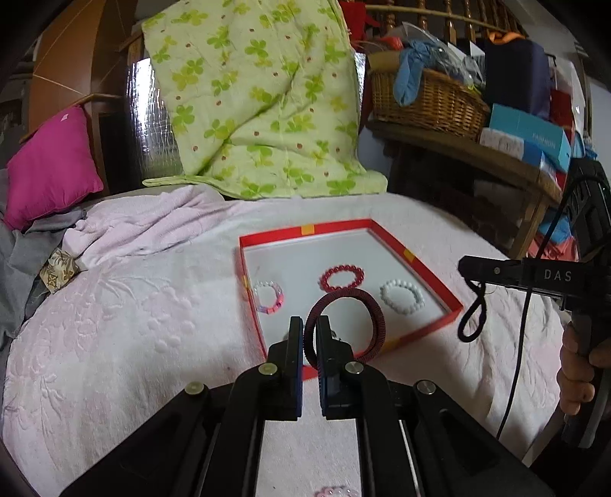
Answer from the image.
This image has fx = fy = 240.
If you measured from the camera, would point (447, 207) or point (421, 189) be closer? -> point (447, 207)
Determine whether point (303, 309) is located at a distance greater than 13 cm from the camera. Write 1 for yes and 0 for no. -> 1
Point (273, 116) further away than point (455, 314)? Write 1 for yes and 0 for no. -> 1
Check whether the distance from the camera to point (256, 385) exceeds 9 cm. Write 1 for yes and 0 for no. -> 0
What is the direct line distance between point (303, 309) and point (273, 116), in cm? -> 78.6 cm
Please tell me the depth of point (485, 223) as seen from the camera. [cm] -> 73.0 cm
